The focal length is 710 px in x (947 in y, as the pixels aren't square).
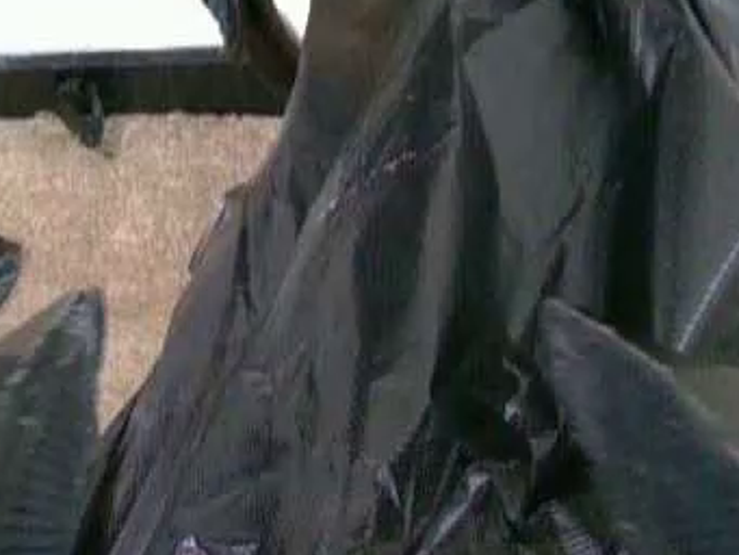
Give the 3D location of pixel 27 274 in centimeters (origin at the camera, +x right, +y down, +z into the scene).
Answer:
(-25.0, -0.3, 48.4)

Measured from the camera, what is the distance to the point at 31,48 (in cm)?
51.2

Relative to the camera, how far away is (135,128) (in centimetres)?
52.8

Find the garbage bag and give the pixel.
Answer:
[484,365]

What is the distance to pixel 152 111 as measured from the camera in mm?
530

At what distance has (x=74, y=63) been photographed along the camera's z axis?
514 millimetres

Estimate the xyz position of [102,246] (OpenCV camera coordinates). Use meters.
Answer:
(-0.194, -0.018, 0.492)

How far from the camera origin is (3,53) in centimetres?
51.8

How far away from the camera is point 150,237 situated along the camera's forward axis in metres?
0.49

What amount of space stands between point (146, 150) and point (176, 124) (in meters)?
0.03

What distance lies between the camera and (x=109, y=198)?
50.6 centimetres

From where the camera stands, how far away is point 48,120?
0.54 m
